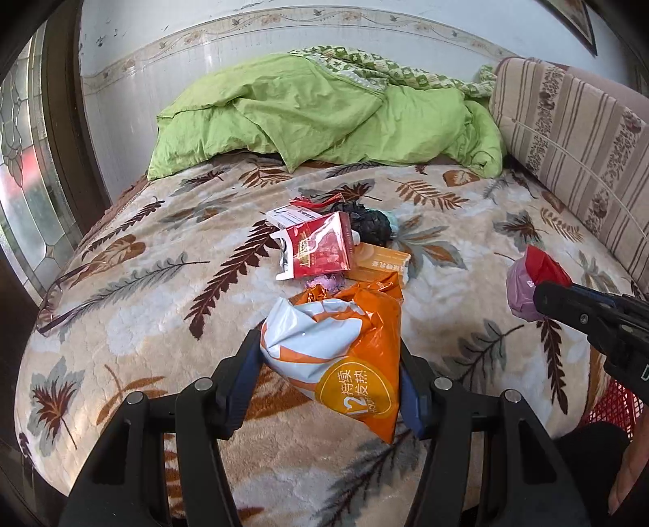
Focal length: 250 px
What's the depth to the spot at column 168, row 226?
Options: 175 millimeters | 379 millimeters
379 millimeters
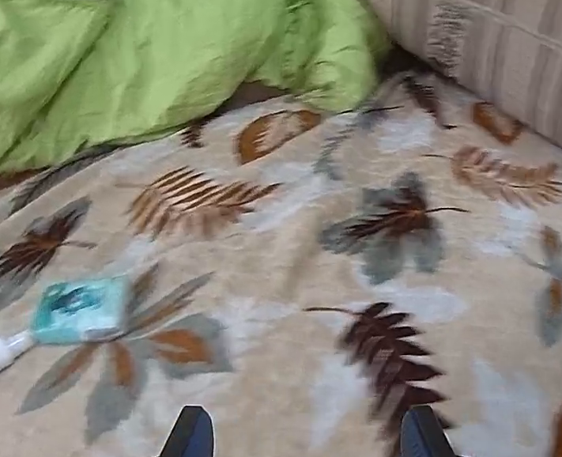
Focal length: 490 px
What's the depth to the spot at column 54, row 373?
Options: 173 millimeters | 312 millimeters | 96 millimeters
312 millimeters
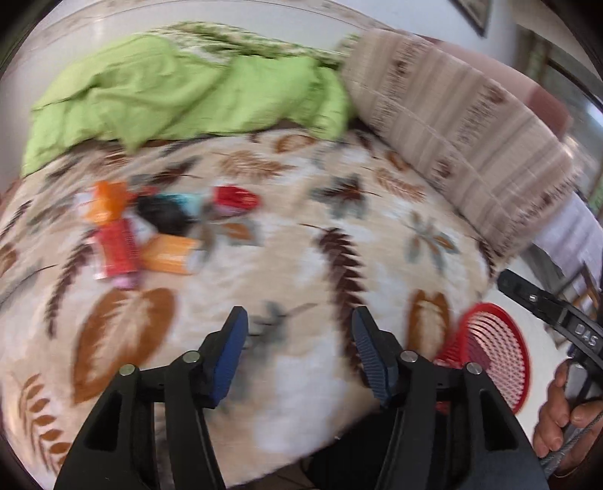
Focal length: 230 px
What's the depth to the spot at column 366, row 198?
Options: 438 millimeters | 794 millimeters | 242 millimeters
438 millimeters
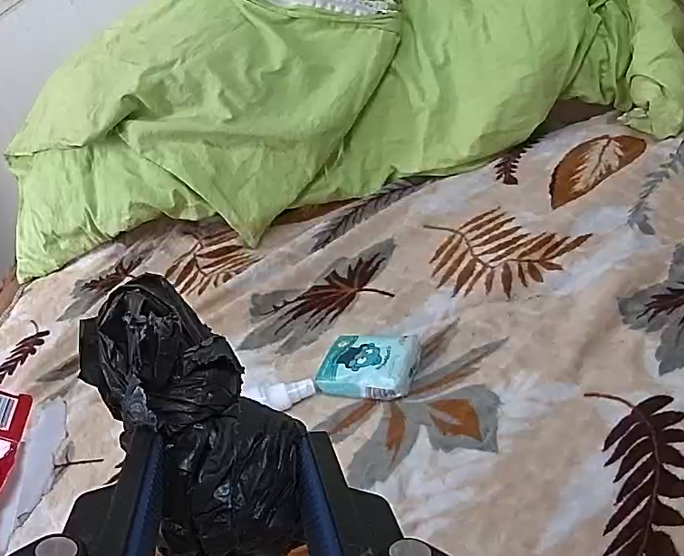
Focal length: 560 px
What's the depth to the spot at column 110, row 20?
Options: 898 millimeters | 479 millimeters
898 millimeters
